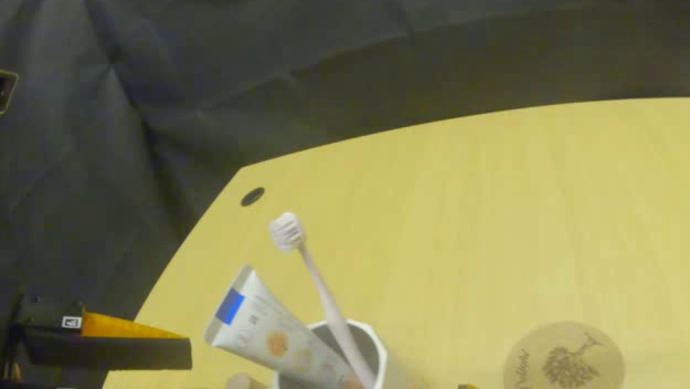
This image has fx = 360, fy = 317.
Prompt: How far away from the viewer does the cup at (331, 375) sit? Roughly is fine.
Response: about 17 cm

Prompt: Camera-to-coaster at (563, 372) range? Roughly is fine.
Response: about 18 cm

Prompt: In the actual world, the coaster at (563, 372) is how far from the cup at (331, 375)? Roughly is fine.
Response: about 15 cm

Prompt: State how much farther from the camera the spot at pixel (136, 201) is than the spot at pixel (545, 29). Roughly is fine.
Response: about 52 cm

